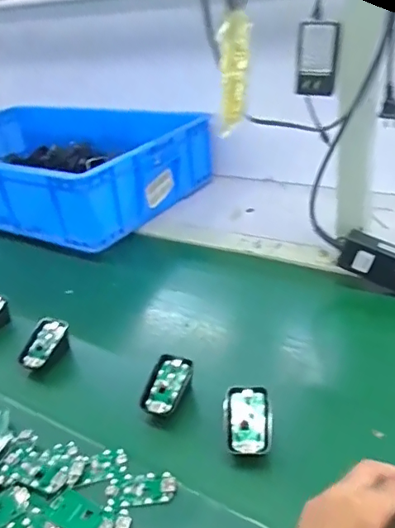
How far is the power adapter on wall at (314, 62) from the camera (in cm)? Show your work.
Edge pixels: (320, 20), (314, 96)
Real size ~ 9.1 cm
Apparent size = sqrt((320 - 314)**2 + (96 - 20)**2) = 76 px
Focal length ~ 510 px
Distance from the camera = focal length * real size / apparent size = 510 * 9.1 / 76 = 61.1 cm
